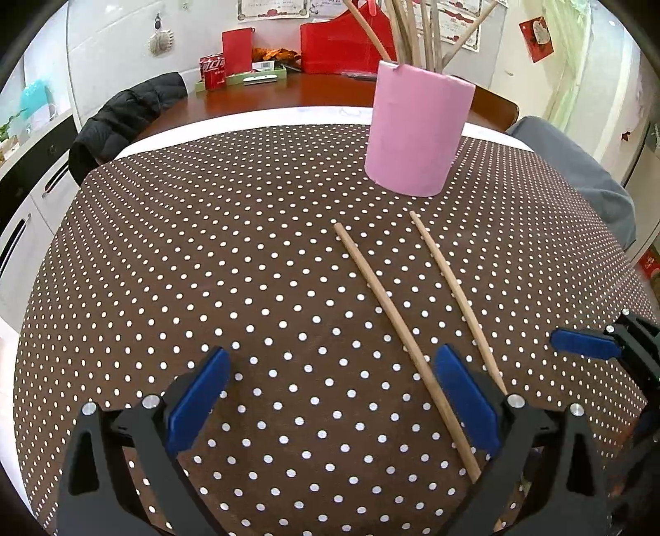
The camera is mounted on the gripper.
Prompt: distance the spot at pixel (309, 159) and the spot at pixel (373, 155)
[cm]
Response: 6.8 cm

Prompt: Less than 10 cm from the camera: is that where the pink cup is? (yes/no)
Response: no

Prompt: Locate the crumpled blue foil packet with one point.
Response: I can't find the crumpled blue foil packet in this picture.

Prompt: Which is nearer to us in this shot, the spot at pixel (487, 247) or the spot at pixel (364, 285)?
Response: the spot at pixel (364, 285)

